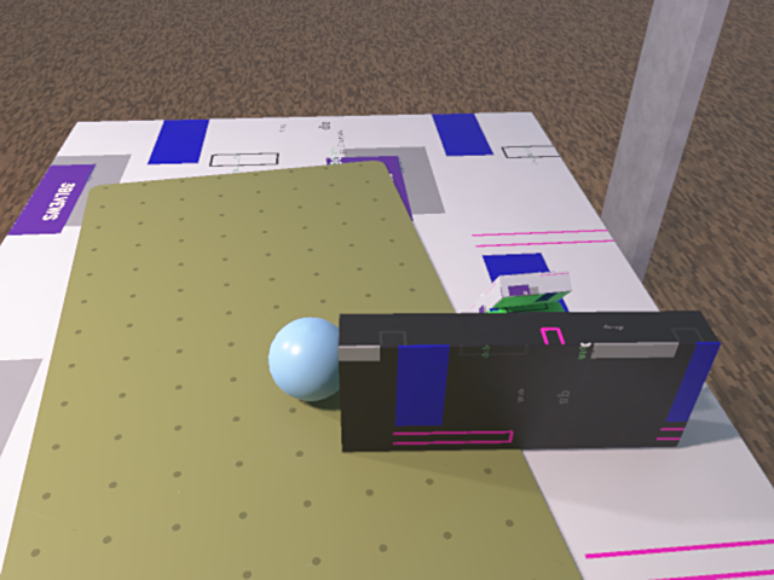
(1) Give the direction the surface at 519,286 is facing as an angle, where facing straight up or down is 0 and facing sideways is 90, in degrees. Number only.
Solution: 37
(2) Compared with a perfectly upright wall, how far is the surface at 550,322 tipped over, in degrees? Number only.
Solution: 90
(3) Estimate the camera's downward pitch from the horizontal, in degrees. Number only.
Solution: 38
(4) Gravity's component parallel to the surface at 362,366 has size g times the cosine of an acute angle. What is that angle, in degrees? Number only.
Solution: 0
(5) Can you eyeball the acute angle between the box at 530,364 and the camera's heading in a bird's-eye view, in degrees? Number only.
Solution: 87
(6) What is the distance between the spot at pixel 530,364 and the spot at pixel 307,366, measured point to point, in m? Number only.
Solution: 0.14
